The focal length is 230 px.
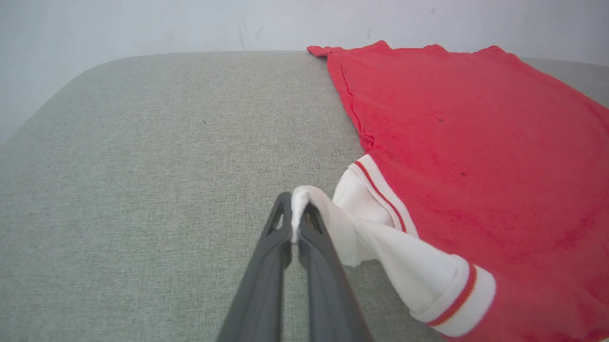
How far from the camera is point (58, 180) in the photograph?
0.187 metres

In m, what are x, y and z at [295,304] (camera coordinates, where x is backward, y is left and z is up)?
(-0.134, 0.004, -0.080)

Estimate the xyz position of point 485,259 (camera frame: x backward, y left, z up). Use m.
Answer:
(-0.131, -0.106, -0.055)

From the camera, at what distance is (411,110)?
0.235 metres

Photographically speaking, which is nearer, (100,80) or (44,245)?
(44,245)

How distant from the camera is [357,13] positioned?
1.545 feet

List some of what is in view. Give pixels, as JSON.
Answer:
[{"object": "white sleeve", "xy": [380, 228]}]

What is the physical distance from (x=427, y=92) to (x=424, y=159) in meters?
0.116

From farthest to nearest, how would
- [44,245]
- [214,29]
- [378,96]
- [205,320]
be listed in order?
[214,29] → [378,96] → [44,245] → [205,320]

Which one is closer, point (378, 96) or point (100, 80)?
point (378, 96)

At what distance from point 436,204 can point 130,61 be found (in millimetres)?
461

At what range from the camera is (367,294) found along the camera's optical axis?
0.450 feet

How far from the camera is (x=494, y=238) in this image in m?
0.141

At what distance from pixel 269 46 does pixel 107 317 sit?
510 mm

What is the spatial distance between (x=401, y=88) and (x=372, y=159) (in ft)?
0.449

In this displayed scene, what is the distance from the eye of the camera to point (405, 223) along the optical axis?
145 mm

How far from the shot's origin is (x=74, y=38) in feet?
1.442

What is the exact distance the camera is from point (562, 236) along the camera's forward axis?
0.464 feet
